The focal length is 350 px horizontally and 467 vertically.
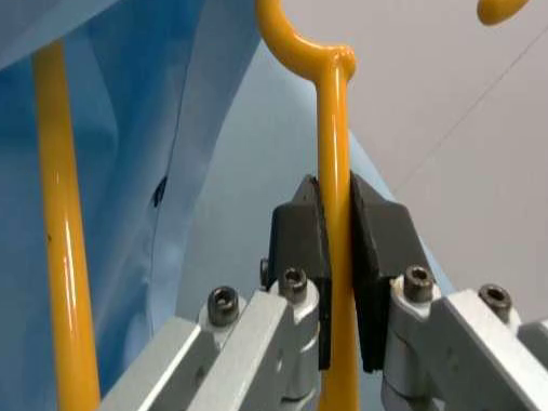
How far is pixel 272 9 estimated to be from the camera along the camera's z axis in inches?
5.43

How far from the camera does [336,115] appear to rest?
127 mm

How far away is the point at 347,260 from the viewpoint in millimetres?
115

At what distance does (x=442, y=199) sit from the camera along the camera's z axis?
536mm

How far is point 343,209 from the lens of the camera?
11.8cm

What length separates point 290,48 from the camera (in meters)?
0.135

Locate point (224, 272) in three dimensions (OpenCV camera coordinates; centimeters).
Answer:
(-7.5, 7.7, 54.8)

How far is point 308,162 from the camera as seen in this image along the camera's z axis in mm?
531

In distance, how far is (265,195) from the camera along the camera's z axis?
1.815 feet

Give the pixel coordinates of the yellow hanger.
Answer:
(331, 114)

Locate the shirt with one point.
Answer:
(118, 136)
